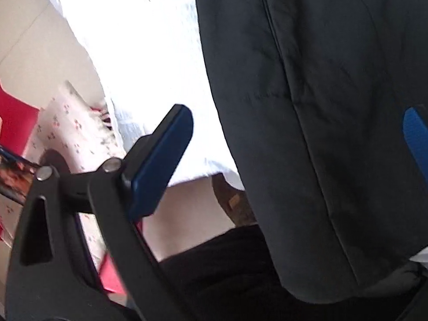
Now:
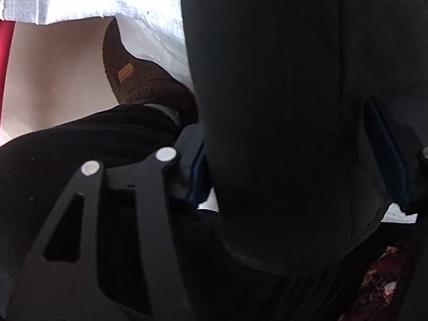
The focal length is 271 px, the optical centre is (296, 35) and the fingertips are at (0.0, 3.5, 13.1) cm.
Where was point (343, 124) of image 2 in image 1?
[329, 226]
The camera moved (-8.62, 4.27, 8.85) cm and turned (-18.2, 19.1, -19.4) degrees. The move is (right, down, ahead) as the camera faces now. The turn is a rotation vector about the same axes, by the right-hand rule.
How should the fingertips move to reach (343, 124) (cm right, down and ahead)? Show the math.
Match in image 1: (329, 226)
Lens distortion: significant, but it mostly cancels in the depth
With the camera's turn undone = (329, 226) rotated by (18.2, -19.1, 19.4) degrees = (195, 110)
Disparity in x = 195 - 343 = -148 px
Pixels from centre = 195 - 296 = -101 px
Depth = (focal length × move right - pixels from centre × move ahead) / disparity = (271 × (-8.62) - (-101) × 8.85) / (-148) = (-2336.02 - (-893.85)) / (-148) = -1442.17 / (-148) = 9.7 cm
Right of the camera ≈ 1.8 cm
Down from the camera ≈ 3.4 cm
Offset = (right, down, depth) - fingertips = (1.8, 3.4, 9.7) - (0.0, 3.5, 13.1) = (1.8, -0.1, -3.4) cm
Between the fingers? maybe
